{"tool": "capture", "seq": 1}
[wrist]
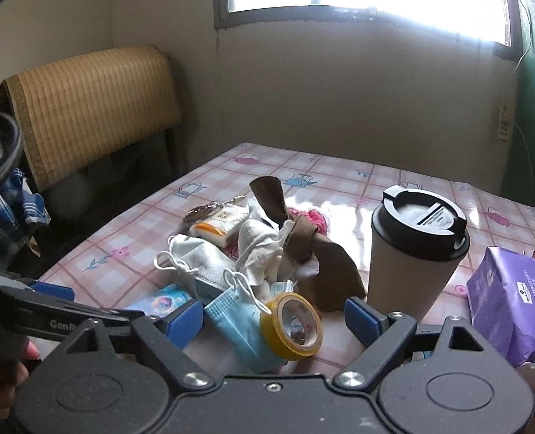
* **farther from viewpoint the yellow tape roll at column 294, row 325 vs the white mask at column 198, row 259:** The white mask.
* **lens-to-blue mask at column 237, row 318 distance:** 0.184 meters.
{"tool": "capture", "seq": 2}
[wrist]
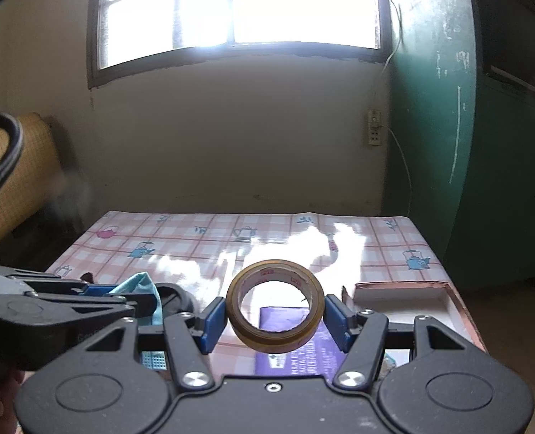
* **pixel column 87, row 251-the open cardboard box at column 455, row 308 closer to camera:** The open cardboard box at column 455, row 308.
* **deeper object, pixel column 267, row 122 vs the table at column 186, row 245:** Pixel column 267, row 122.
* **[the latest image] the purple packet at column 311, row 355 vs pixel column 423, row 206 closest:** The purple packet at column 311, row 355.
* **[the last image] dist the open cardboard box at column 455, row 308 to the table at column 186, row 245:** 0.496 meters.
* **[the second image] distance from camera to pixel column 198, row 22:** 0.875 meters.
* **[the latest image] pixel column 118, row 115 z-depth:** 0.988 meters.
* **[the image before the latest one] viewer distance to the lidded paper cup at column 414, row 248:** 0.150 meters.
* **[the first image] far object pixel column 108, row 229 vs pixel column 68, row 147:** Pixel column 68, row 147.
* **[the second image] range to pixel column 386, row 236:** 0.514 meters.
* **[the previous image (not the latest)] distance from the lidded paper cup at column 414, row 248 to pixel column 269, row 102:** 1.061 meters.
